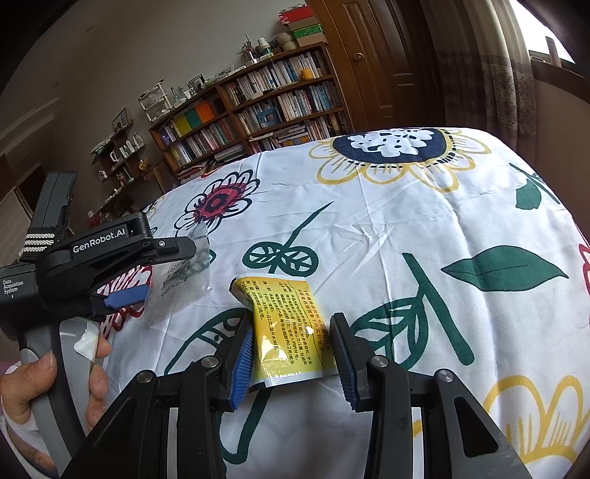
Which is closest to the camera between the yellow sachet at column 288, row 325 and the cloth at column 406, row 206?
=> The yellow sachet
Which is closest to the camera between the point at column 311, row 153 and the point at column 424, row 252?
=> The point at column 424, row 252
Which is closest to the camera between the point at column 234, row 137 and the point at column 345, row 322?
=> The point at column 345, row 322
Which is closest to the camera between the point at column 123, row 205 and the point at column 277, row 372?
=> The point at column 277, row 372
What depth does the camera see the point at column 278, row 261 at? Write numbers in words.
=> Seven inches
What's the spatial distance between the point at column 278, row 261 and the point at column 123, row 205? Write numbers in words.
=> One hundred twenty-four inches
Between the yellow sachet at column 288, row 325 and the cloth at column 406, row 206, what's the distance? Write numbers in words.
=> Five inches
In the actual world, the point at column 311, row 153 is how far from the point at column 277, row 372? Write numbers in words.
=> Eleven inches
